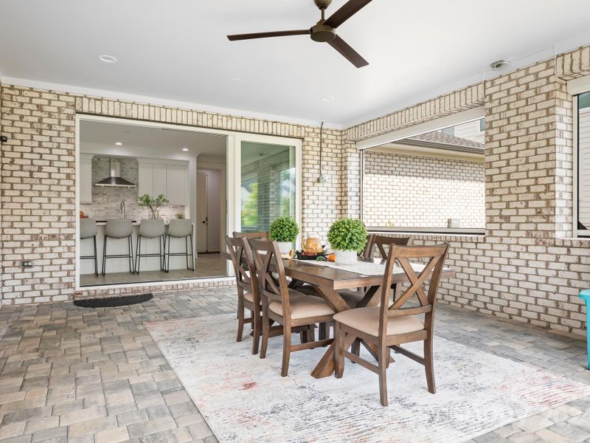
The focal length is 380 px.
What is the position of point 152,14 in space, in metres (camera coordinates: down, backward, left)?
(-1.64, -2.96, 1.13)

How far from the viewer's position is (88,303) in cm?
443

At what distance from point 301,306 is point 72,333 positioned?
86.4 inches

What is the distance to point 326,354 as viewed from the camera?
8.11 feet

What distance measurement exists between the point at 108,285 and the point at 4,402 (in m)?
2.99

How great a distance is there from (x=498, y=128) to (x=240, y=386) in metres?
3.62

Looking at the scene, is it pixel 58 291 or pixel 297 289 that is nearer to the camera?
pixel 297 289

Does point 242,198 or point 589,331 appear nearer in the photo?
point 589,331

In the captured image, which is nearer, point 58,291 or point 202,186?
point 58,291

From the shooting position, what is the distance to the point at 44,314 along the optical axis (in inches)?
154

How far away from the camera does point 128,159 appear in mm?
9023

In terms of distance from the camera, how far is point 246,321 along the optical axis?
10.4ft

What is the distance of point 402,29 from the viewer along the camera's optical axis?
326 cm

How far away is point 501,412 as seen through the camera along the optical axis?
1.99 m

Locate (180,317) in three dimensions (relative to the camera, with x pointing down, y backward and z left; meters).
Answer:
(0.99, -3.87, 1.19)

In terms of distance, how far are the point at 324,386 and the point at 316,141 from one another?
15.1 ft

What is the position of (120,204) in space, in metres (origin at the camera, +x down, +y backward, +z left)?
(-0.40, -8.93, 4.18)

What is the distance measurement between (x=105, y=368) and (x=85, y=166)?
23.3 feet

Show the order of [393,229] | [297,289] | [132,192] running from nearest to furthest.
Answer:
[297,289]
[393,229]
[132,192]

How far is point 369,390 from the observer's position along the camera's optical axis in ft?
7.31

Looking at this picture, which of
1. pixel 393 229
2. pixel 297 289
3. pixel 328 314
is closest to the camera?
pixel 328 314

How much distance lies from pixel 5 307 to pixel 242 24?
3.99m

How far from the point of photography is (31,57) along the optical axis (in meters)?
3.76
